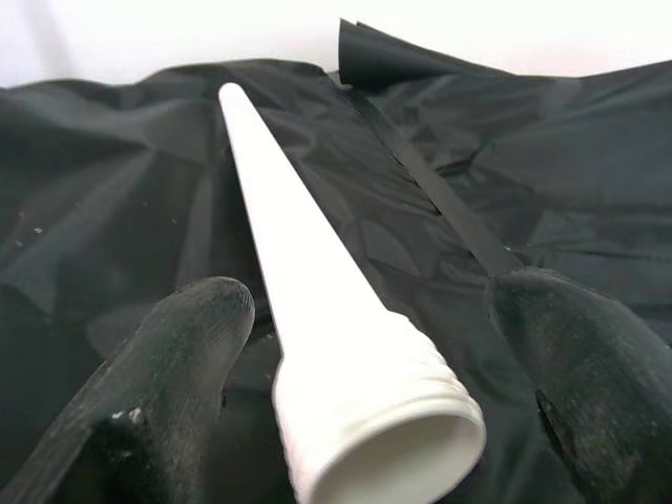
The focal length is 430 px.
How far back from the lens is the point at (184,319) in centimetres? It's about 7.4 centimetres away.
What's the straight distance from the point at (189,480) over to the point at (215,391) in centimetres? About 1.6 centimetres.
How much distance separates the camera from the point at (216,286) in centimetres? 9.2 centimetres from the camera.
Okay, the point at (460,475) versus the point at (189,480): which one's closer to the camera? That's the point at (189,480).
The point at (174,322) — depth in centimetres? Somewhere near 7.2 centimetres.
distance from camera to the point at (215,391) in centimetres? 7.9 centimetres or so.
